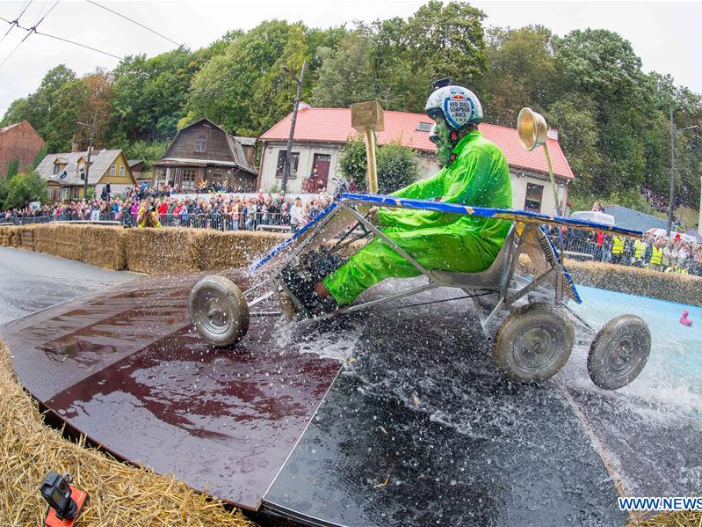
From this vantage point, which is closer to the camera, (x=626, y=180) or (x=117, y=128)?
(x=626, y=180)

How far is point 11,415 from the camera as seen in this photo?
282 centimetres

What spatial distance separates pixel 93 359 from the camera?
3.89 metres

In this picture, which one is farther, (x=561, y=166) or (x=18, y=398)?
(x=561, y=166)

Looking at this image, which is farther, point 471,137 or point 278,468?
point 471,137

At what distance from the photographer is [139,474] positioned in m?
2.48

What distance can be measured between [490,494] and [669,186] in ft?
179

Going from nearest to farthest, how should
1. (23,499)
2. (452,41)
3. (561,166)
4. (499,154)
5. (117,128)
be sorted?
(23,499)
(499,154)
(561,166)
(452,41)
(117,128)

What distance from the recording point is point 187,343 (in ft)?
13.3

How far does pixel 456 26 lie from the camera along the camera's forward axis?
37.2m

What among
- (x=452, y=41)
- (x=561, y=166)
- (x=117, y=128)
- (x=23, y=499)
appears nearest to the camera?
(x=23, y=499)

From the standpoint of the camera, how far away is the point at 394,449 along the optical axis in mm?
2792

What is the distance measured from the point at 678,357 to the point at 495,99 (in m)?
36.8

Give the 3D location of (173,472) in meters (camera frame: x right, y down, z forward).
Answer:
(-0.92, 1.09, 2.55)

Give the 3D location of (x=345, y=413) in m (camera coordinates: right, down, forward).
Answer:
(-0.03, 0.93, 3.02)

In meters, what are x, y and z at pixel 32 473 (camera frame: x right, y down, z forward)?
(-1.60, 1.06, 2.48)

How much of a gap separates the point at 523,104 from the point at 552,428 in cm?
3944

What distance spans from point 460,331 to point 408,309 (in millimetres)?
639

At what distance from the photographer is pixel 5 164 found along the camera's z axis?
67810 mm

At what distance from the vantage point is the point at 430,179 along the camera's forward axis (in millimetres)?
4473

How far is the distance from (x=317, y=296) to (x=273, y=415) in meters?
1.14

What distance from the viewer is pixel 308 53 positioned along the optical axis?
44159 mm

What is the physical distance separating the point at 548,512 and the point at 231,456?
169cm
